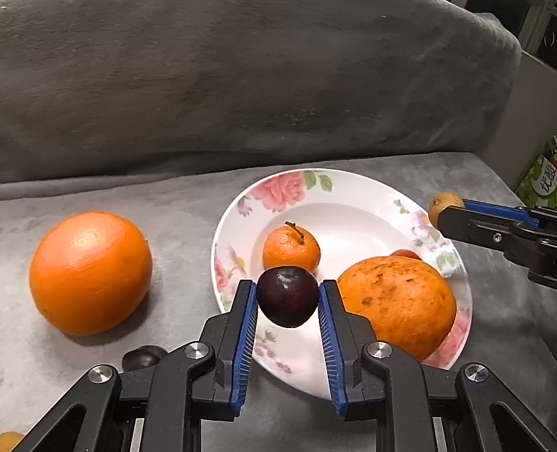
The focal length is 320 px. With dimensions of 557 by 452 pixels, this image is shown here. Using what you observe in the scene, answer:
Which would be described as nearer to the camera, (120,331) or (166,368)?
(166,368)

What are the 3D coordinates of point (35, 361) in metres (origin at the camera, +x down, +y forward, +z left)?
(0.084, 0.138, 0.146)

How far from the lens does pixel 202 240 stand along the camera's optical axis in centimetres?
22.6

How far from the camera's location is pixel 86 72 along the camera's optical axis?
0.17 meters

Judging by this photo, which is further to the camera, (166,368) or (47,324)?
(47,324)

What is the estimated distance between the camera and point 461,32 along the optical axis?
258 mm

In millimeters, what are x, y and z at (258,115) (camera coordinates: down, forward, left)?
(-93, 260, 17)

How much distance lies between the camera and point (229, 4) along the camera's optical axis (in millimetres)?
176

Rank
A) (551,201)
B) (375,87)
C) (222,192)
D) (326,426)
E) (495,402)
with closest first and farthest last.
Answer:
1. (495,402)
2. (326,426)
3. (222,192)
4. (375,87)
5. (551,201)

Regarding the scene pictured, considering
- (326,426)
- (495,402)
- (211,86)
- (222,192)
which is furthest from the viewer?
(222,192)

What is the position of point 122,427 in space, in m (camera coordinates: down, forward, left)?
(0.054, 0.065, 0.041)

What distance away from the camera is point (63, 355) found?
14.8 cm

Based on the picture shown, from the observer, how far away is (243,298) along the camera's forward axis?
0.358ft

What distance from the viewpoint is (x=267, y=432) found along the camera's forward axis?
14.6 cm

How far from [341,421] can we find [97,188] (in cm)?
25.5

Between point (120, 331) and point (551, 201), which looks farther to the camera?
point (551, 201)

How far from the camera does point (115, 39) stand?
0.538 feet

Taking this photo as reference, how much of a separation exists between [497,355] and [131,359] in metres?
0.25

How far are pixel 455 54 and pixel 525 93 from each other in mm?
245

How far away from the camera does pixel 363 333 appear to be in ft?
0.29

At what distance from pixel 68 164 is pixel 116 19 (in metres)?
0.13

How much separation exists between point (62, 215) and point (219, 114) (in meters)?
0.15

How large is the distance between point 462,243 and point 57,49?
373 millimetres
